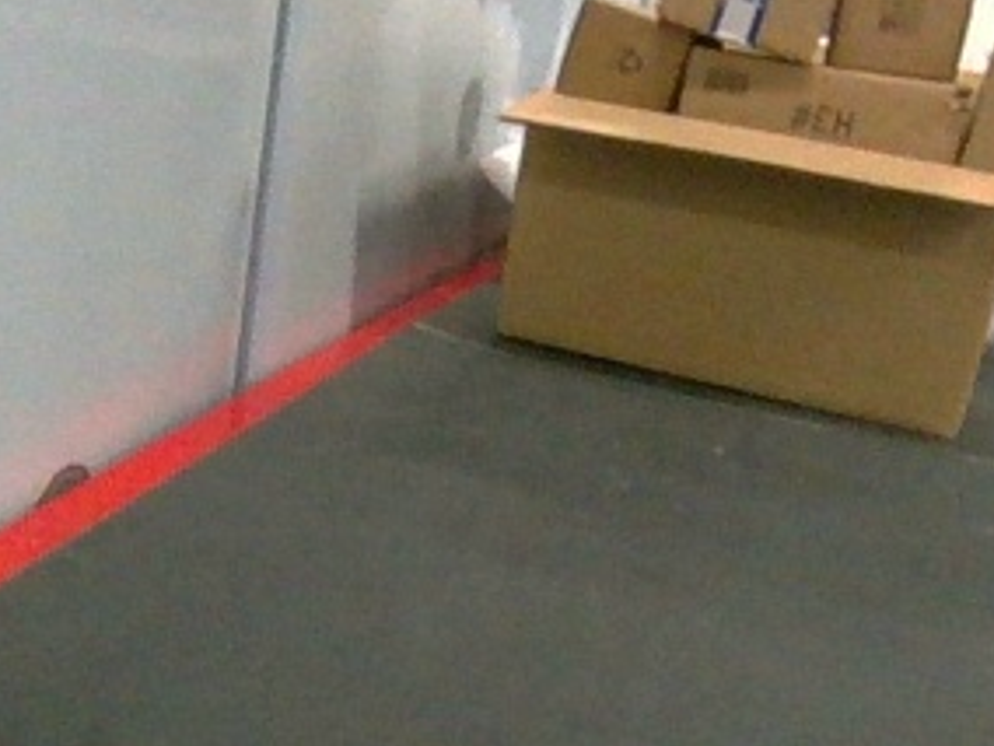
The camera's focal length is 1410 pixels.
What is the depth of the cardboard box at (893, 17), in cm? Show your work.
Actual span ≈ 11.7 cm
Endpoints: (837, 10), (965, 27)
Span in pixels = √((965 − 837)² + (27 − 10)²) = 129 px
Distance = focal length × actual span ÷ span in pixels = 1410 × 11.7 ÷ 129 = 127.9 cm
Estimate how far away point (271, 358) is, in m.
1.239
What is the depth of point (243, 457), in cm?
102.0
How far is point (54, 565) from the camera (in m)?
0.801
